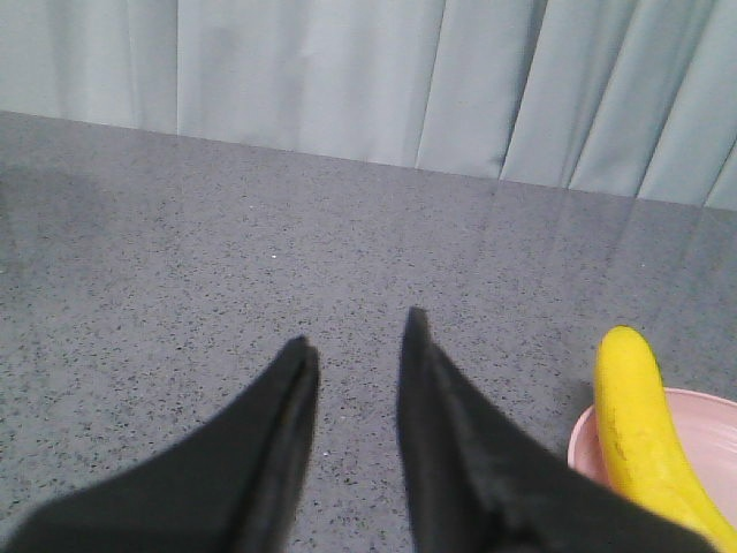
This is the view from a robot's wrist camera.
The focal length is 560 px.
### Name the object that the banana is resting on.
A pink plate

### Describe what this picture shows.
A yellow banana rests on a pink plate at the right of a speckled grey surface, with a pale folded curtain-like backdrop behind and blurry dark gripper fingers in the foreground.

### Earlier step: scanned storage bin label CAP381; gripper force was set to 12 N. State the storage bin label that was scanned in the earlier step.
The scanned storage bin label was CAP381.

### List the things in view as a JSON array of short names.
["banana", "pink plate", "speckled grey surface", "pale folded backdrop", "dark gripper fingers"]

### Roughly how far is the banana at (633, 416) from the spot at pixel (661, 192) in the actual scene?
approximately 0.562 m

